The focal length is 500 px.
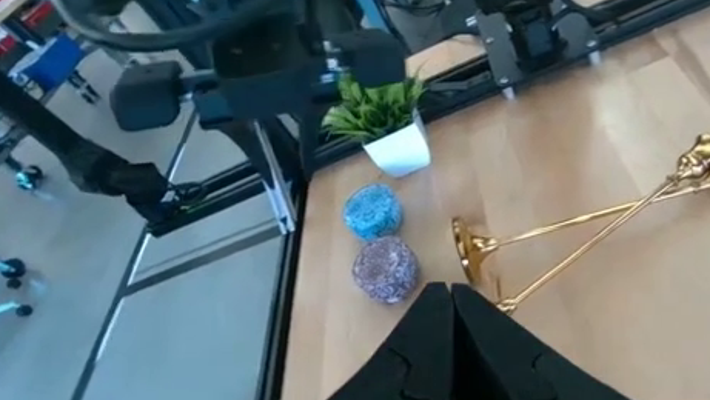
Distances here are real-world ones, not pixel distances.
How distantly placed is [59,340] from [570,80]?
2.65 metres

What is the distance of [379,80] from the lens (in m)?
0.34

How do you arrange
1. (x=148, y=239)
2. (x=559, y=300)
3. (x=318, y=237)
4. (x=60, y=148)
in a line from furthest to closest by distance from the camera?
(x=148, y=239) > (x=60, y=148) > (x=318, y=237) > (x=559, y=300)

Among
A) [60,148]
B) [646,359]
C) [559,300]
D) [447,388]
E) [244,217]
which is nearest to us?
[447,388]

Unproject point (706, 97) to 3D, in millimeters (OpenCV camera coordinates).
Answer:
(342, -100, 456)

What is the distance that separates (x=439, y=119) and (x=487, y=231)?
0.22 meters

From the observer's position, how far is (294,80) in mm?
287

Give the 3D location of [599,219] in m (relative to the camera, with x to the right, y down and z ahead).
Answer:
(0.221, 0.017, 0.431)

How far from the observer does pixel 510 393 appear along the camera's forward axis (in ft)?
0.20

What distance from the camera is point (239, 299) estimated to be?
6.554 ft

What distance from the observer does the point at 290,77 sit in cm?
28.5

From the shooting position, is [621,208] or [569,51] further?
[569,51]

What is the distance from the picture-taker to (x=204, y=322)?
2.02 m

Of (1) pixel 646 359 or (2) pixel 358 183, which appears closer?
(1) pixel 646 359

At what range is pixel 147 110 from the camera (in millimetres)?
326

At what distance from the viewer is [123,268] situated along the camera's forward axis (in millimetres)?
2661

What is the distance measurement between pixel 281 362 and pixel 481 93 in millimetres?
400

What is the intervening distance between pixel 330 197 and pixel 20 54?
4.28 m

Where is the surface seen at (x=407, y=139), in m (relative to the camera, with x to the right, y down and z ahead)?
(0.061, -0.069, 0.568)

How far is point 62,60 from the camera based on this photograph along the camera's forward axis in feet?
13.34

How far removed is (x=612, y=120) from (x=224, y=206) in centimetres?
56.1

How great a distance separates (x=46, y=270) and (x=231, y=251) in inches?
61.12

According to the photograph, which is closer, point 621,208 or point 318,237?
point 621,208
